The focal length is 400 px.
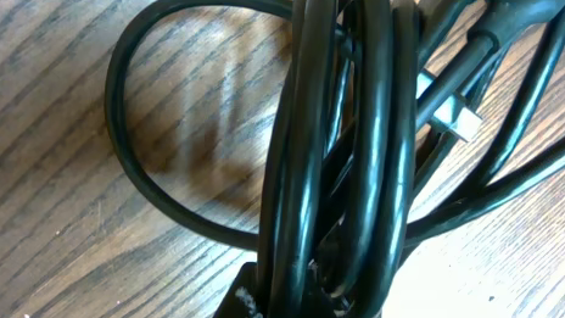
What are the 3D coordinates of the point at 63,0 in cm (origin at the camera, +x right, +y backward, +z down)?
(-5.8, -10.3, -4.2)

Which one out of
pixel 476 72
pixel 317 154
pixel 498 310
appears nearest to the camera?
pixel 317 154

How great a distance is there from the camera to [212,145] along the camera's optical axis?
12.7 cm

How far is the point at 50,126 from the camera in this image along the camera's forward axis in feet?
0.362

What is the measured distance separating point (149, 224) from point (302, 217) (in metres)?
0.074

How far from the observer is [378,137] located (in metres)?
0.071

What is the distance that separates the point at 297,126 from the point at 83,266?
0.306 feet

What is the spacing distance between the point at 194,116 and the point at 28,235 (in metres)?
0.060

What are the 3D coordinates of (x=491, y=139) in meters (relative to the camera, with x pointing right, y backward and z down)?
(0.087, -0.164, -0.008)

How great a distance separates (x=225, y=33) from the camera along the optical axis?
11.8 centimetres

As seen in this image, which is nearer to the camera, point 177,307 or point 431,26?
point 431,26

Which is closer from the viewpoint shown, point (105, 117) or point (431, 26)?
point (431, 26)

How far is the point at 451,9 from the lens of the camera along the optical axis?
3.49 inches

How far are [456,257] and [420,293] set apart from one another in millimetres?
22

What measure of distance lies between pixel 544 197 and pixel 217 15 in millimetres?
171

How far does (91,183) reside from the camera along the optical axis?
118 millimetres

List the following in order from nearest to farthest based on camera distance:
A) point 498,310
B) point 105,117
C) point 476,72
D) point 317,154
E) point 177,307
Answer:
1. point 317,154
2. point 476,72
3. point 105,117
4. point 177,307
5. point 498,310

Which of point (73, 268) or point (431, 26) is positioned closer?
point (431, 26)

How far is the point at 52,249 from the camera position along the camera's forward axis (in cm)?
12.0

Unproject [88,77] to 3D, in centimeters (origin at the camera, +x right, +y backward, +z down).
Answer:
(-5.5, -11.0, -2.3)

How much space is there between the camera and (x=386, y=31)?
0.240 ft

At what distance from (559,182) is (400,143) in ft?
0.520

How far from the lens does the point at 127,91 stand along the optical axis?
0.114m
